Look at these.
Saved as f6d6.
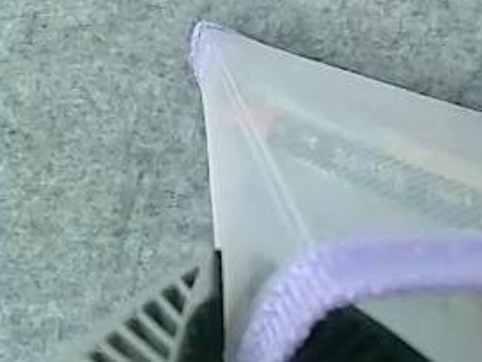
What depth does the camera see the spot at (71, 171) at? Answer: 30.4 centimetres
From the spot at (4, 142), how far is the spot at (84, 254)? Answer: 5.4 centimetres
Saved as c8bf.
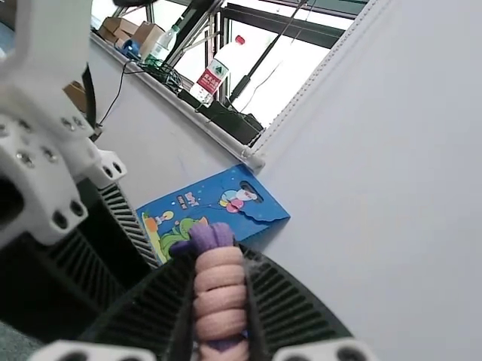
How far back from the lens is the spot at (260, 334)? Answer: 8.3 centimetres
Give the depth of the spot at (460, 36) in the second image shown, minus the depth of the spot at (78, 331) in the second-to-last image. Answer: 31.5 centimetres
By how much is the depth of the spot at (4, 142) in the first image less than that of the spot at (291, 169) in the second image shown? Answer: 37.3 centimetres
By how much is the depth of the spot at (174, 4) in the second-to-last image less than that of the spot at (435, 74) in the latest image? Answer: 28.1 centimetres
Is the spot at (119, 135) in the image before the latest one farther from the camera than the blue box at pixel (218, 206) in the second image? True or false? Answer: false
